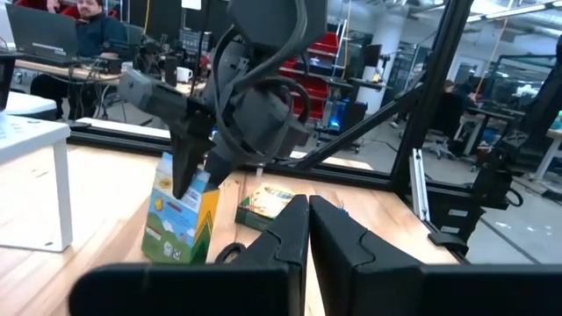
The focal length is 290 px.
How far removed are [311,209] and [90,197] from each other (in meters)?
0.417

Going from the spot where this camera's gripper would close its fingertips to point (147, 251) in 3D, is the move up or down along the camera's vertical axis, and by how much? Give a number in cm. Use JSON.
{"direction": "down", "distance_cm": 8.1}

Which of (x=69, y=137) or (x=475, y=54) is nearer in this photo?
(x=69, y=137)

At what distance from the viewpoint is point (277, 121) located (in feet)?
0.748

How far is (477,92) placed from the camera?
3915 mm

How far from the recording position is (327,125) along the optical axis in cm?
371.2

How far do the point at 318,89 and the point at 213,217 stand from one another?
11.411 feet

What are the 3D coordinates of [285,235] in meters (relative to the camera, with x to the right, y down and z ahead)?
(0.001, 0.019, 0.072)

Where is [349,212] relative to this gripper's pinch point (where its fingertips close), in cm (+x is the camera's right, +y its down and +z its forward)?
(10.7, 7.3, 39.1)

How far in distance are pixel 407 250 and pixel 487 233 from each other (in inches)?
95.06

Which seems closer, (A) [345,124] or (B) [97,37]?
(B) [97,37]

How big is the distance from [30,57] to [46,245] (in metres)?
2.017

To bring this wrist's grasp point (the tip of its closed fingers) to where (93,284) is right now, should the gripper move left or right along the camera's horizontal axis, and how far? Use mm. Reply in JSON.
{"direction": "left", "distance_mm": 34}

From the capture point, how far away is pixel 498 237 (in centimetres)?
224.5

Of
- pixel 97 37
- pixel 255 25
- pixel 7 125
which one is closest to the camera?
pixel 255 25

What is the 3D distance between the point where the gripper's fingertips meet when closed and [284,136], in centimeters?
13.5

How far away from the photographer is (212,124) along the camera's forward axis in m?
0.257

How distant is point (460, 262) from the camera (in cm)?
41.6

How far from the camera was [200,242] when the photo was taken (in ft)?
0.944

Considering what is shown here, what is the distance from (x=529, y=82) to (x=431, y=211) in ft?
14.373

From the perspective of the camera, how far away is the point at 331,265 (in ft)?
0.244

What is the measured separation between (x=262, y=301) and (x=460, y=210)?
0.734 m

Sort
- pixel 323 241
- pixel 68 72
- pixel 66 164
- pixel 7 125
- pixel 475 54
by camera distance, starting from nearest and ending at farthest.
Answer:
pixel 323 241, pixel 7 125, pixel 66 164, pixel 68 72, pixel 475 54

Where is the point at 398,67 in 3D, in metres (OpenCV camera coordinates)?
(1.606, -1.307, 3.960)

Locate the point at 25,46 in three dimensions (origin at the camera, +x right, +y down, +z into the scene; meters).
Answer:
(-1.636, -0.727, 1.791)

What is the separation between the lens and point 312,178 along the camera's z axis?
23.88 inches

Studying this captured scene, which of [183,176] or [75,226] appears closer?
[183,176]
